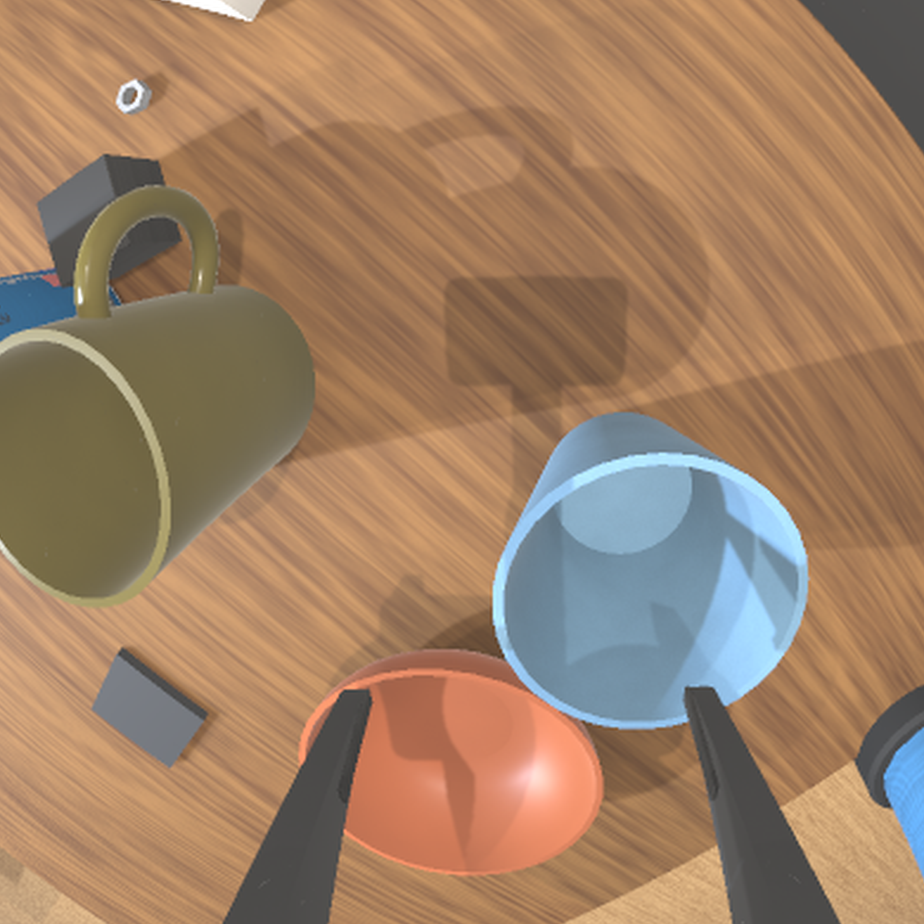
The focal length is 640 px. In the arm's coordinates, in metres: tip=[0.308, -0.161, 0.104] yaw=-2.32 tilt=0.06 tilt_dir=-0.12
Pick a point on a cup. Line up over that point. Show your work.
Cup: pixel (645, 576)
Going straight down, the gripper lands at: (531, 616)
Error right in the image ≈ 0.043 m
Error up in the image ≈ -0.012 m, ignoring height (the point only appears above the landing spot because of the viewpoint)
Image right, in the arm's axes = (cos(yaw), sin(yaw)) = (cos(-2.32), sin(-2.32)) = (-0.681, -0.732)
Image up, in the arm's axes = (-sin(yaw), cos(yaw)) = (0.732, -0.681)
Move = error right * image right + error up * image up = 0.043 * (-0.681, -0.732) + (-0.012) * (0.732, -0.681) = (-0.038, -0.023) m
Target = tip + move = (0.308, -0.161) + (-0.038, -0.023) = (0.270, -0.184) m
Distance to move = sqrt((-0.038)^2 + (-0.023)^2) = 0.044 m
Lined up before moving (within 0.02 m)? 0.044 >= 0.02, so no
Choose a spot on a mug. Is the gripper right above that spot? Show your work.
Mug: pixel (86, 441)
Going straight down, the gripper lands at: (531, 616)
Error right in the image ≈ -0.163 m
Error up in the image ≈ 0.056 m
Image right, in the arm's axes = (cos(yaw), sin(yaw)) = (cos(-2.32), sin(-2.32)) = (-0.681, -0.732)
Image up, in the arm's axes = (-sin(yaw), cos(yaw)) = (0.732, -0.681)
Move = error right * image right + error up * image up = -0.163 * (-0.681, -0.732) + 0.056 * (0.732, -0.681) = (0.152, 0.081) m
Target = tip + move = (0.308, -0.161) + (0.152, 0.081) = (0.460, -0.080) m
Distance to move = sqrt(0.152^2 + 0.081^2) = 0.172 m
Lined up (within 0.02 m)? 0.172 >= 0.02, so no
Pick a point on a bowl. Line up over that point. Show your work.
Bowl: pixel (465, 766)
Going straight down, the gripper lands at: (531, 616)
Error right in the image ≈ -0.036 m
Error up in the image ≈ -0.136 m
Image right, in the arm's axes = (cos(yaw), sin(yaw)) = (cos(-2.32), sin(-2.32)) = (-0.681, -0.732)
Image up, in the arm's axes = (-sin(yaw), cos(yaw)) = (0.732, -0.681)
Move = error right * image right + error up * image up = -0.036 * (-0.681, -0.732) + (-0.136) * (0.732, -0.681) = (-0.075, 0.119) m
Target = tip + move = (0.308, -0.161) + (-0.075, 0.119) = (0.233, -0.042) m
Distance to move = sqrt((-0.075)^2 + 0.119^2) = 0.141 m
Lined up before moving (within 0.02 m)? 0.141 >= 0.02, so no
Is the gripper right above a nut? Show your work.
Nut: pixel (126, 95)
Going straight down, the gripper lands at: (531, 616)
Error right in the image ≈ -0.165 m
Error up in the image ≈ 0.192 m
Image right, in the arm's axes = (cos(yaw), sin(yaw)) = (cos(-2.32), sin(-2.32)) = (-0.681, -0.732)
Image up, in the arm's axes = (-sin(yaw), cos(yaw)) = (0.732, -0.681)
Move = error right * image right + error up * image up = -0.165 * (-0.681, -0.732) + 0.192 * (0.732, -0.681) = (0.253, -0.010) m
Target = tip + move = (0.308, -0.161) + (0.253, -0.010) = (0.561, -0.171) m
Distance to move = sqrt(0.253^2 + (-0.010)^2) = 0.253 m
Lined up (within 0.02 m)? 0.253 >= 0.02, so no
